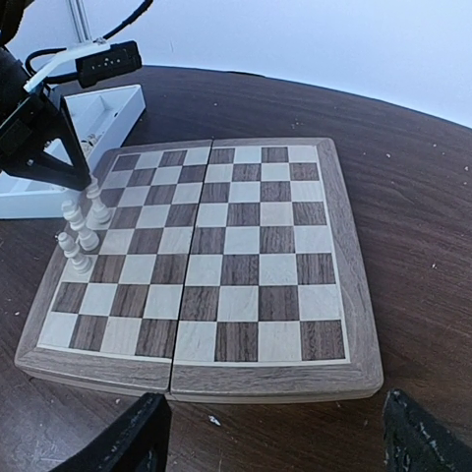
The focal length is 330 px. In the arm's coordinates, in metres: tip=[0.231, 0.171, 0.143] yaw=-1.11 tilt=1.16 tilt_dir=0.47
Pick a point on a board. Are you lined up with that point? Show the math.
Board: pixel (222, 292)
Spot straight below the gripper: (280, 451)
Error right in the image ≈ -0.039 m
Error up in the image ≈ 0.114 m
Image right, in the arm's axes = (cos(yaw), sin(yaw)) = (cos(-1.11), sin(-1.11)) = (0.445, -0.896)
Image up, in the arm's axes = (-sin(yaw), cos(yaw)) = (0.896, 0.445)
Move = error right × image right + error up × image up = -0.039 × (0.445, -0.896) + 0.114 × (0.896, 0.445) = (0.085, 0.086) m
New position = tip + move = (0.231, 0.171) + (0.085, 0.086) = (0.316, 0.257) m
Distance to move = √(0.085² + 0.086²) = 0.121 m
Lined up (within 0.02 m)? 0.121 ≥ 0.02, so no
